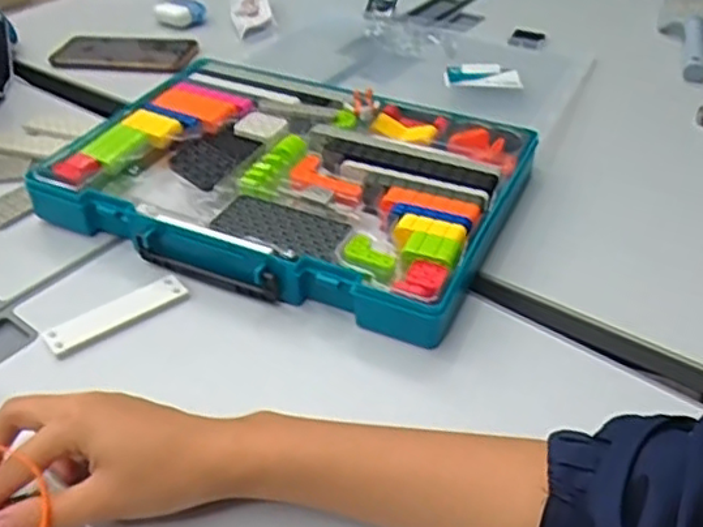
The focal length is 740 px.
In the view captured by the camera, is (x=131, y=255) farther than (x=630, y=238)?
No

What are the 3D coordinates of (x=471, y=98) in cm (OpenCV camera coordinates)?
(12.7, -17.5, 78.7)

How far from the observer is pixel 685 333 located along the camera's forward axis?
3.258 ft

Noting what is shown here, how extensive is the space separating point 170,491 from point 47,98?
57.1 centimetres

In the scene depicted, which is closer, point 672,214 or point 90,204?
point 90,204

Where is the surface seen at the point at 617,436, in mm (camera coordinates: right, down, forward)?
(131, 85, 366)

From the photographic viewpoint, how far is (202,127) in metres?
0.67

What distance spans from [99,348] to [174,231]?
100mm

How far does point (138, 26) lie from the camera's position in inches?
38.39

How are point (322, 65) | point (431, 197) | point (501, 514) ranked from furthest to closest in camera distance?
point (322, 65) → point (431, 197) → point (501, 514)

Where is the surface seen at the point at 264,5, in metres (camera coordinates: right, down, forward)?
(-0.111, -0.328, 0.944)

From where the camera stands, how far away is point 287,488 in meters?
0.38

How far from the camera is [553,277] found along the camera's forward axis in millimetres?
1004

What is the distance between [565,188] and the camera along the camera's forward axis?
0.93 metres

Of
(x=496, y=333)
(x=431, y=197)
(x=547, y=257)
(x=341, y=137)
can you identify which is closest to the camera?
(x=496, y=333)

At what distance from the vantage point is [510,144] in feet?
2.17

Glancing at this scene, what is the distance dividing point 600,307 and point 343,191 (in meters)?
0.57

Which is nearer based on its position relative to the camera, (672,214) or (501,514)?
(501,514)

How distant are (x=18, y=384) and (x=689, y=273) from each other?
0.80 metres

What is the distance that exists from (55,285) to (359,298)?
0.23m

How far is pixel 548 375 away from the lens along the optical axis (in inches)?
19.57

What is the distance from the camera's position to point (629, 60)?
83.2cm

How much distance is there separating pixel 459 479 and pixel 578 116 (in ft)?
2.00
